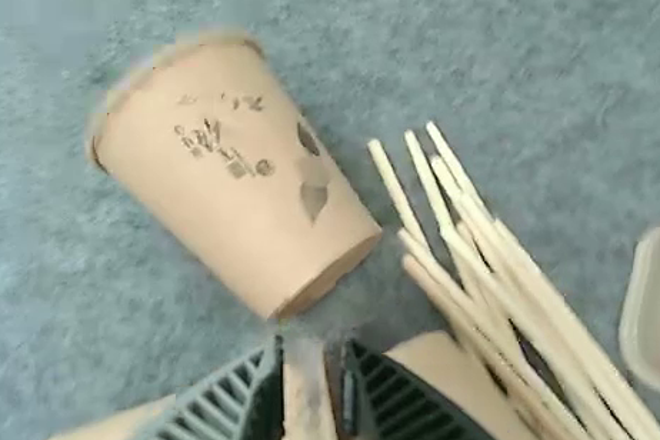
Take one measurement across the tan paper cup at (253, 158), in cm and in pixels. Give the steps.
Real span ≈ 5.6 cm
Edges: (176, 236), (299, 113)
Span in the image = sqrt((299 - 176)^2 + (236 - 113)^2) = 174 px
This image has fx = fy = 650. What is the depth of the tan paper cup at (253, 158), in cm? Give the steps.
Distance from the camera = focal length * real span / span in the image = 650 * 5.6 / 174 = 20.9 cm
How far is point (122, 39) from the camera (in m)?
0.281
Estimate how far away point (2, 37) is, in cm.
27.6
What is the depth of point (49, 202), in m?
0.256
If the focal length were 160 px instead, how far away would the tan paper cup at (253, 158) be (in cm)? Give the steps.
Distance from the camera = focal length * real span / span in the image = 160 * 5.6 / 174 = 5.1 cm
